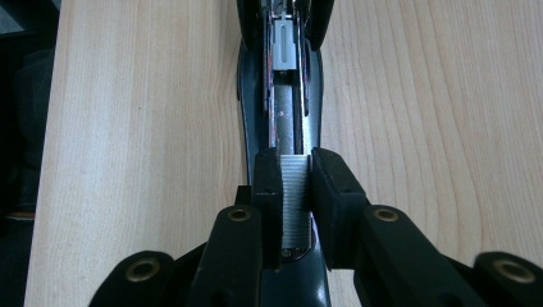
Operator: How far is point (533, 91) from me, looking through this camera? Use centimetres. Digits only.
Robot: 18.2
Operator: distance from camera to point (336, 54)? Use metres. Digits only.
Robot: 0.186
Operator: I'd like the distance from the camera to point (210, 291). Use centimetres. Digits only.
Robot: 4.9
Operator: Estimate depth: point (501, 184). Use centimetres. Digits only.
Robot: 16.8
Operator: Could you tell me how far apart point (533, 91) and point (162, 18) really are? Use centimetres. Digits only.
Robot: 25.4
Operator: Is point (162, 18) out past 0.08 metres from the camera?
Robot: Yes
